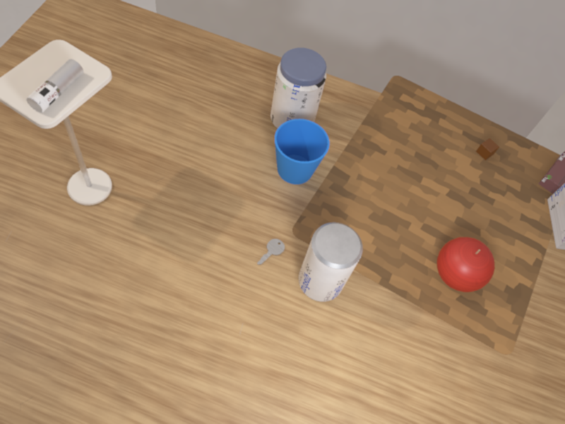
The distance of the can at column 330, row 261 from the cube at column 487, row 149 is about 42.3 cm.
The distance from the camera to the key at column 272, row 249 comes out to 78.7 cm.
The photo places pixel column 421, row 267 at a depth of 80.5 cm.
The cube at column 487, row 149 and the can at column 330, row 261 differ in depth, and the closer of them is the can.
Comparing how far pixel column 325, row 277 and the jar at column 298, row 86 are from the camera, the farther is the jar at column 298, row 86.
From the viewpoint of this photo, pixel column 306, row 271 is 71.1 cm away.
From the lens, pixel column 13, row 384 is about 65.4 cm away.
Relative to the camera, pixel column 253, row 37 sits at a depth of 144.1 cm.
